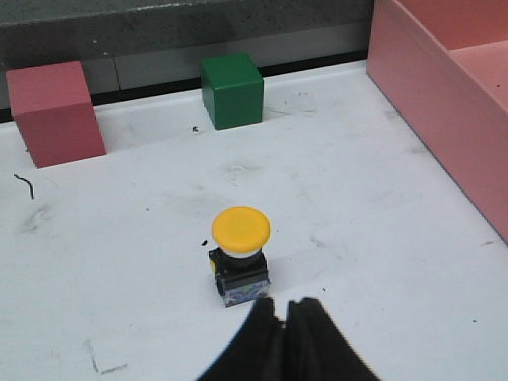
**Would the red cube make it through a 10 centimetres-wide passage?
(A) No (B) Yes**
B

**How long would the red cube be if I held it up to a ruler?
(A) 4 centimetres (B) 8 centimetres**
B

